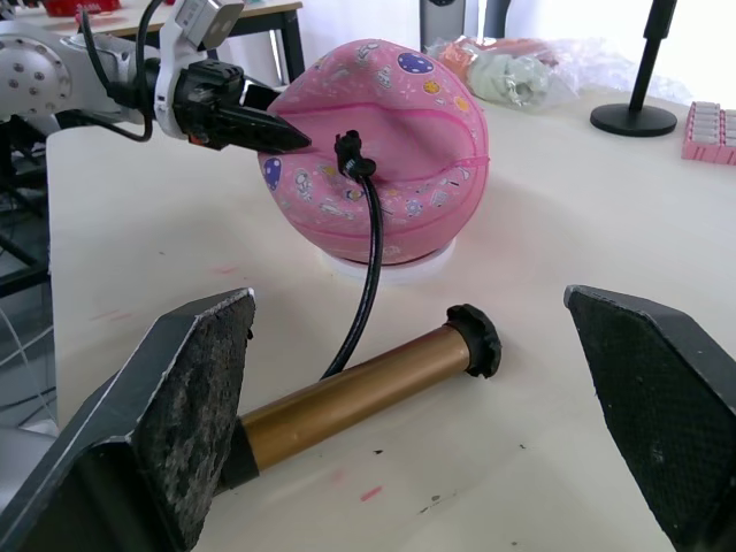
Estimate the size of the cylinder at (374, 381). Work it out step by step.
Real span ≈ 12.9 cm
Edges: (250, 444), (463, 338)
Apparent span = √((463 − 250)² + (444 − 338)²) = 238 px
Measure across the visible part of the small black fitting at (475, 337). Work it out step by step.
Real span ≈ 4.3 cm
Edges: (461, 306), (492, 374)
Apparent span = √((492 − 461)² + (374 − 306)²) = 75 px
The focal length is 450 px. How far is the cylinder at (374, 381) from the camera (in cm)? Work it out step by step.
Depth = focal length × real span / apparent span = 450 × 12.9 / 238 = 24.4 cm
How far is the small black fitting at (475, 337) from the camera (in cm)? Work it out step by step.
Depth = focal length × real span / apparent span = 450 × 4.3 / 75 = 25.8 cm
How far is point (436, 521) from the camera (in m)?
0.212
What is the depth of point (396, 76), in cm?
30.0
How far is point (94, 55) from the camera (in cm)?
33.4
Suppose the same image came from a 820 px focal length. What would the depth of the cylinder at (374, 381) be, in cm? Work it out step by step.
Depth = focal length × real span / apparent span = 820 × 12.9 / 238 = 44.4 cm
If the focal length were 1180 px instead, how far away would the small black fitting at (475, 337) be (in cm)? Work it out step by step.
Depth = focal length × real span / apparent span = 1180 × 4.3 / 75 = 67.7 cm
